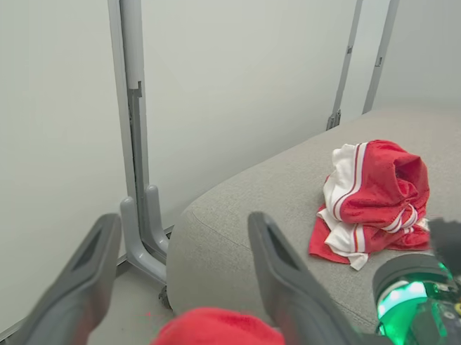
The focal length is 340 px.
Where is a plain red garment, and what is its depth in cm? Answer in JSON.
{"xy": [372, 214], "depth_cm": 44.1}
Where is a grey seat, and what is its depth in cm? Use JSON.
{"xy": [456, 139], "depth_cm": 81.1}
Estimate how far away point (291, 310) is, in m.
0.071
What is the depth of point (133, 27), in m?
0.679
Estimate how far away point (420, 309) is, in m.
0.148
